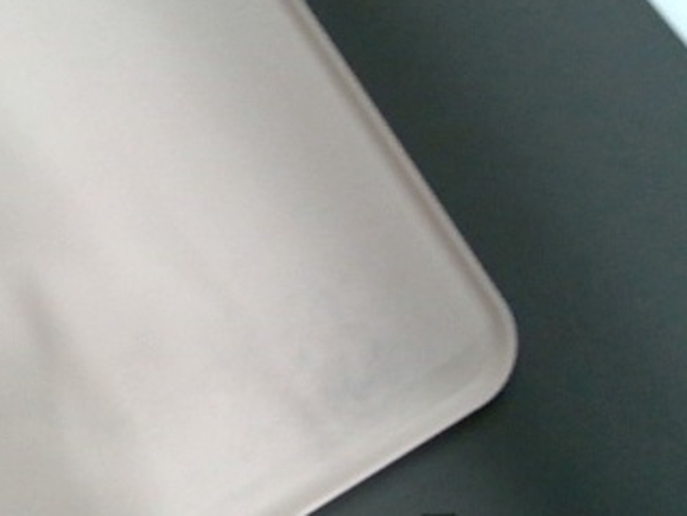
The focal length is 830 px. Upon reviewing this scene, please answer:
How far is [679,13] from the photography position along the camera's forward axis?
463 mm

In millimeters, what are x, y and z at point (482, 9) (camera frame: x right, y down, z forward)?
(70, -128, 438)

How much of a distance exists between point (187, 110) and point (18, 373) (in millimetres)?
155

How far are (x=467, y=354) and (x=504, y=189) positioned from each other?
84mm

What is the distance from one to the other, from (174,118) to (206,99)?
1.9 centimetres

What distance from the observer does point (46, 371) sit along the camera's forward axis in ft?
1.257

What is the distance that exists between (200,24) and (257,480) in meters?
0.231

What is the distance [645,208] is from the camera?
43.0 centimetres

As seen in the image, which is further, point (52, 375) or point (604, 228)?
point (604, 228)

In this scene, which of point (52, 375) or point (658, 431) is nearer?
point (52, 375)

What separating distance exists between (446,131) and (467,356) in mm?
112

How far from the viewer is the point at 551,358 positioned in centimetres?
41.2

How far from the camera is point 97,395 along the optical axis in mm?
384

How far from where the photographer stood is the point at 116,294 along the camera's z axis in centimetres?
39.3

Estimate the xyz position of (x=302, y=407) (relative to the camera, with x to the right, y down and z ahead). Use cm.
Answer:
(-2.0, 7.1, 39.5)

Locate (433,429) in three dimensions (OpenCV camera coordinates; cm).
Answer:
(4.1, 8.1, 40.0)

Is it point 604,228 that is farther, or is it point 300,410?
point 604,228

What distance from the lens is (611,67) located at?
44.1 cm

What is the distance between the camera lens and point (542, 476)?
402 millimetres

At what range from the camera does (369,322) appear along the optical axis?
1.329ft

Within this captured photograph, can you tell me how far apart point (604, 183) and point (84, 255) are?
259 mm
